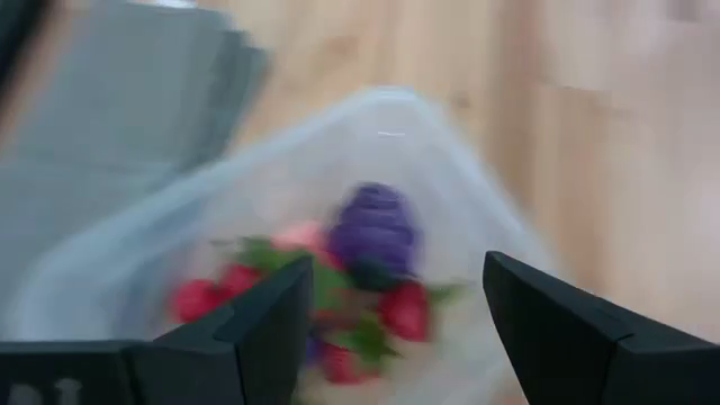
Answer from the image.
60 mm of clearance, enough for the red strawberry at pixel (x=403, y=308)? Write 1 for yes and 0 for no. 1
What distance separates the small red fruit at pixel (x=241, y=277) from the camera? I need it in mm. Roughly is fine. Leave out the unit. 180
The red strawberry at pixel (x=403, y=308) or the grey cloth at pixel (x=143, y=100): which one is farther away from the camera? grey cloth
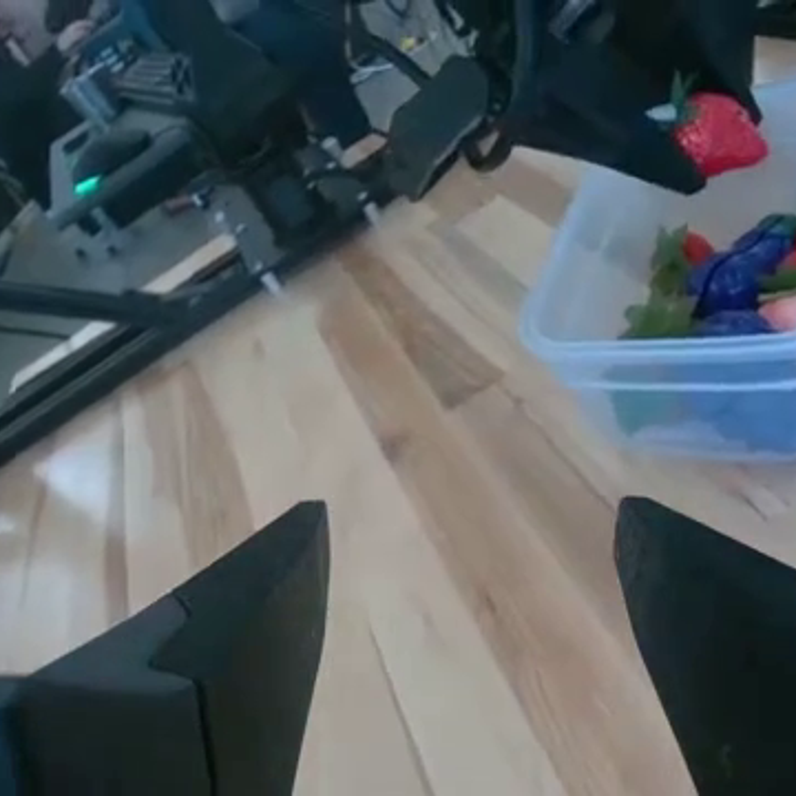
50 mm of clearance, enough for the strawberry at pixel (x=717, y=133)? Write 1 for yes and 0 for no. 1
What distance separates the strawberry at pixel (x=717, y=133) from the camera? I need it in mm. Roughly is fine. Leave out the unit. 263
